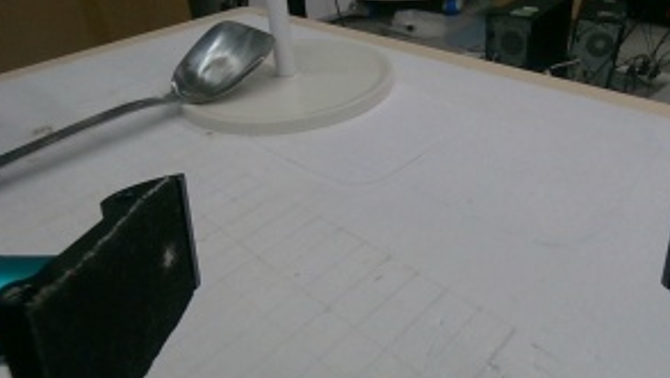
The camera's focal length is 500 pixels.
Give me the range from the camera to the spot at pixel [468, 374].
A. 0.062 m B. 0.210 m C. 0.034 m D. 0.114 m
B.
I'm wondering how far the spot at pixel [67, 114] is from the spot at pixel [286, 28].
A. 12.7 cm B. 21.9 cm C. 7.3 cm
B.
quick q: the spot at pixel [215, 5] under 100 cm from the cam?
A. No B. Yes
A.
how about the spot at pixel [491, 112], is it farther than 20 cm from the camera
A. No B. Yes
B.
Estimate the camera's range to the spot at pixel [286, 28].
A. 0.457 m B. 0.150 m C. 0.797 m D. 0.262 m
A.
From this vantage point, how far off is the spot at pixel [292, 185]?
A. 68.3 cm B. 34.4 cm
B.
